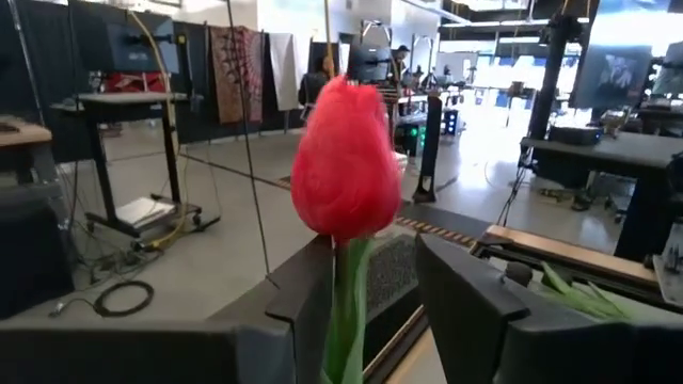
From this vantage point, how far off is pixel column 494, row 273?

0.076 m from the camera.

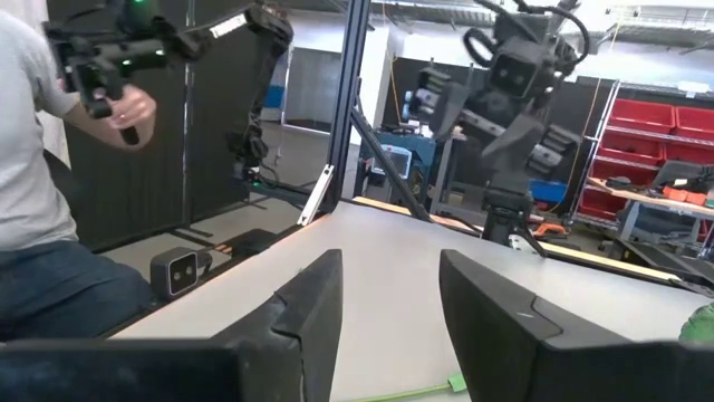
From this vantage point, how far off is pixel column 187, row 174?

2.505 m from the camera.

